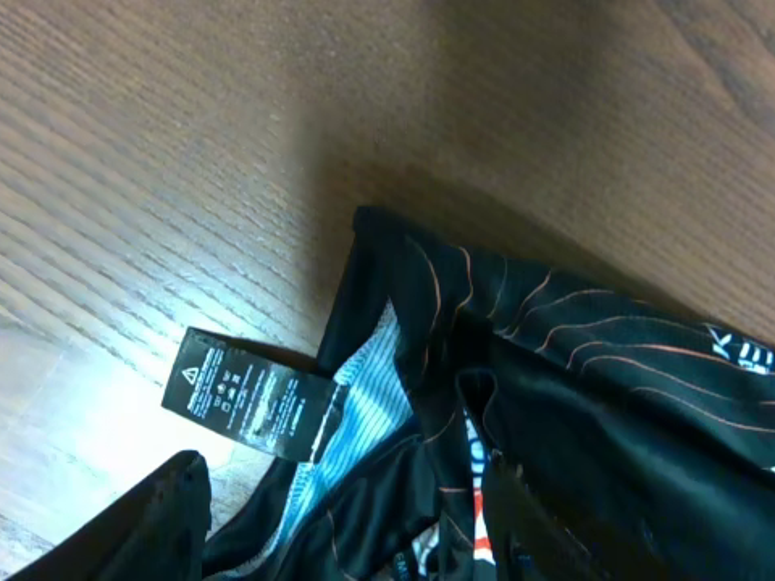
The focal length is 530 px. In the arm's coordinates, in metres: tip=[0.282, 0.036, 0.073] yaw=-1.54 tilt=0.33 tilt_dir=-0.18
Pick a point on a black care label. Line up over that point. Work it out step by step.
Black care label: pixel (251, 396)
Where the gripper would land: (326, 359)
Error right in the picture: about -0.025 m
Error up in the picture: about -0.012 m
Picture right, in the arm's axes = (cos(yaw), sin(yaw)) = (cos(-1.54), sin(-1.54)) = (0.031, -1.000)
Picture up, in the arm's axes = (-sin(yaw), cos(yaw)) = (1.000, 0.031)
Move = error right * picture right + error up * picture up = -0.025 * (0.031, -1.000) + (-0.012) * (1.000, 0.031) = (-0.013, 0.025) m
Goal = tip + move = (0.282, 0.036) + (-0.013, 0.025) = (0.269, 0.061) m
Length of the move = sqrt((-0.013)^2 + 0.025^2) = 0.028 m
Already lined up (within 0.02 m)? 0.028 >= 0.02, so no
